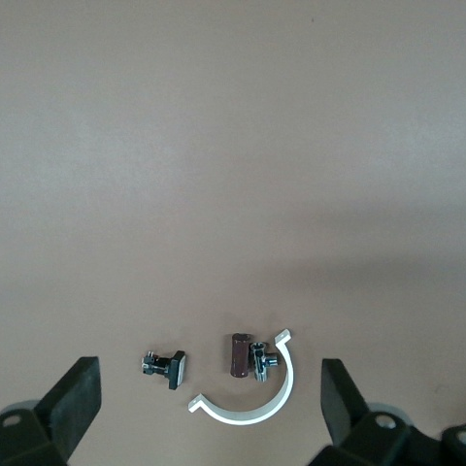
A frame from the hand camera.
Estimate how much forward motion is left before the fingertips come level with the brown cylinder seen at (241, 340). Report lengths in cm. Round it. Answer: 40 cm.
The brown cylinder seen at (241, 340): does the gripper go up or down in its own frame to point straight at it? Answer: Down.
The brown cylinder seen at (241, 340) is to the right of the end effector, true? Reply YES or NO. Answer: YES.
